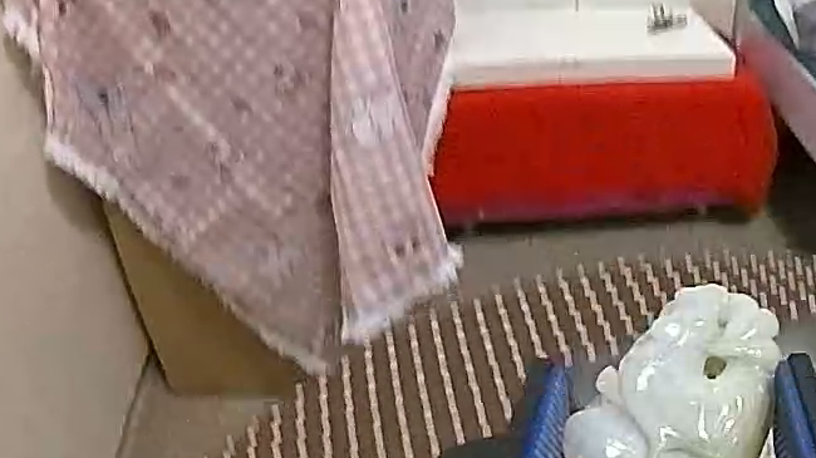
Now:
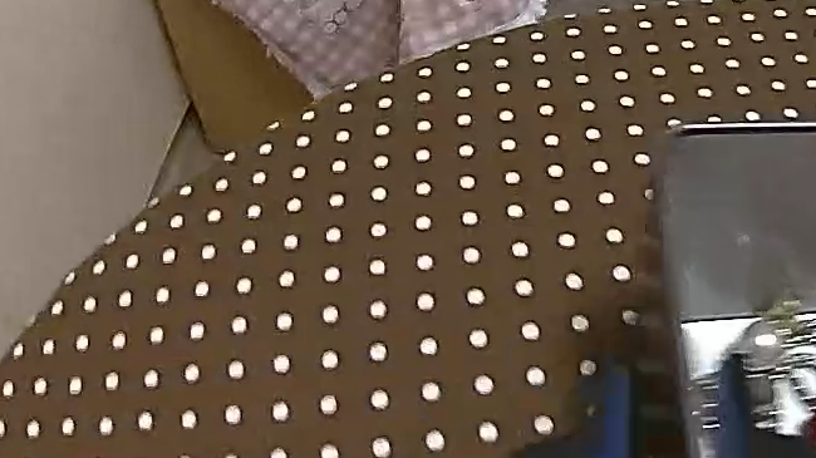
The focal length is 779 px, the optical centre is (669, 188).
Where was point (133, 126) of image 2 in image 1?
[104, 367]
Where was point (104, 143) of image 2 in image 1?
[82, 382]
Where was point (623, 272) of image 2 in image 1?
hidden
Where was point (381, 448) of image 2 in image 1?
out of view
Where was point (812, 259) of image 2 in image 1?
hidden
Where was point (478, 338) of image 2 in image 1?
out of view
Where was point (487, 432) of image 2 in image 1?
out of view
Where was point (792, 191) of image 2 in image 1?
hidden
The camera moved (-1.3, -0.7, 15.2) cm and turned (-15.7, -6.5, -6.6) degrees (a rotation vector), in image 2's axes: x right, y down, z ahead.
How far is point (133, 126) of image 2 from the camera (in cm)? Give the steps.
Match in image 1: (104, 367)
Lens distortion: too large to triangulate
Depth ≈ 86.1 cm
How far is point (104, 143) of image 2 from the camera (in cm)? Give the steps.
Match in image 1: (82, 382)
Lens distortion: too large to triangulate
Depth ≈ 79.2 cm
